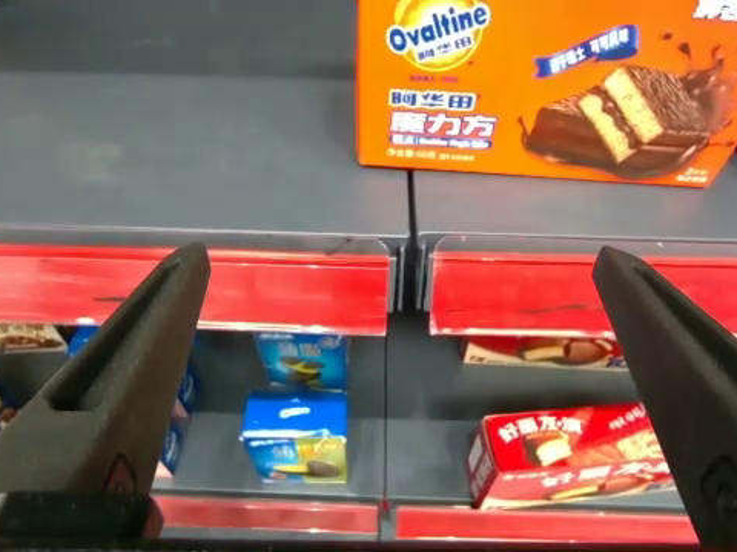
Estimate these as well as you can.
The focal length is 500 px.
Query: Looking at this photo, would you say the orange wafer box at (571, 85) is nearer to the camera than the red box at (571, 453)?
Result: yep
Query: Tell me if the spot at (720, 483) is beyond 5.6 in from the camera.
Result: nope
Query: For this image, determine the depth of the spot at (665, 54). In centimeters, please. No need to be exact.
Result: 20 cm
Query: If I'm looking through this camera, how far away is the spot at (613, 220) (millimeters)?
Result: 235 mm
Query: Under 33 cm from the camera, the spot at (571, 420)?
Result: nope
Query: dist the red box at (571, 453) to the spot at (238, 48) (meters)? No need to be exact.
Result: 0.45 m
